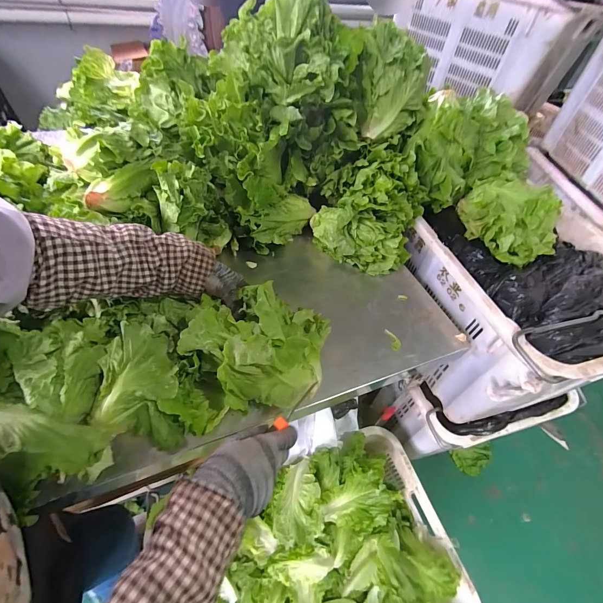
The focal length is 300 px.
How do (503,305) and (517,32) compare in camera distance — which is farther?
(517,32)

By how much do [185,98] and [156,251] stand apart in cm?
42.4

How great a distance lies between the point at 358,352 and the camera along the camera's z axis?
0.55m

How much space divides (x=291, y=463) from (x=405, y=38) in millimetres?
966

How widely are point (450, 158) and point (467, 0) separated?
0.96 meters

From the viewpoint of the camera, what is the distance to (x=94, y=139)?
505 millimetres

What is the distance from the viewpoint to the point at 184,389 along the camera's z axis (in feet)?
1.40

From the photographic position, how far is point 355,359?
0.54 meters

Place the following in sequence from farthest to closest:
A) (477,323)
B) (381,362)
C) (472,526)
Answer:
1. (472,526)
2. (477,323)
3. (381,362)

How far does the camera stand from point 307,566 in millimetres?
605

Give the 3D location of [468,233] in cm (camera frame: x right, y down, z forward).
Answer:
(41.8, -17.1, 76.3)

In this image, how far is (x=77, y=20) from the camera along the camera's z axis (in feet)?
6.04

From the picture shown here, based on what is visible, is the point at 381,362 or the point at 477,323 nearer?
the point at 381,362

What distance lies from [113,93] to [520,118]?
4.084ft

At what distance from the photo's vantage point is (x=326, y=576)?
24.56 inches

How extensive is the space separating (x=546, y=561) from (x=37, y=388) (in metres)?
1.51

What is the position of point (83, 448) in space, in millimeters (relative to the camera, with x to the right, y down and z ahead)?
(-260, 175, 362)

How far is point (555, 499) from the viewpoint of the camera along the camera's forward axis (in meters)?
1.17

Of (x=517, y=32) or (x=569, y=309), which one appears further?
(x=517, y=32)

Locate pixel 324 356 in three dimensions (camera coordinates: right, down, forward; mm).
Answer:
(40, 97, 538)

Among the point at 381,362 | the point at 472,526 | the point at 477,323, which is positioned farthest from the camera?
the point at 472,526

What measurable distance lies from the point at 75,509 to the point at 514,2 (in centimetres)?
194.3

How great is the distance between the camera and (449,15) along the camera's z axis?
4.185ft
